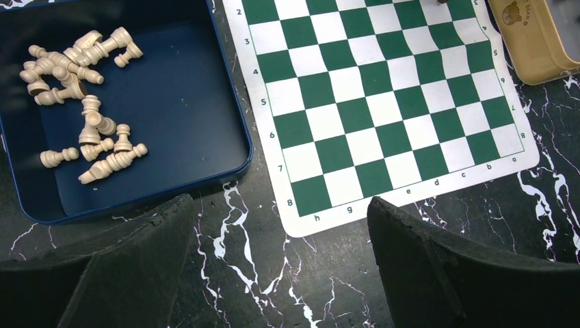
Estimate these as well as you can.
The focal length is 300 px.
Operator: Would a move to the left bring the gripper in line with the blue tray at [167, 95]? Yes or no?
Robot: Yes
Operator: Does the board at [391, 119] lie left or right of the jaws? Reply in plain English.
Robot: Looks like right.
Operator: if the hand moves 8 centimeters straight ahead, does it still fall short of the board at [391, 119]
Yes or no?
Robot: Yes
Operator: How far to go forward till I'm level with the blue tray at [167, 95]? Reply in plain English.
Robot: About 17.2 centimeters, forward only.
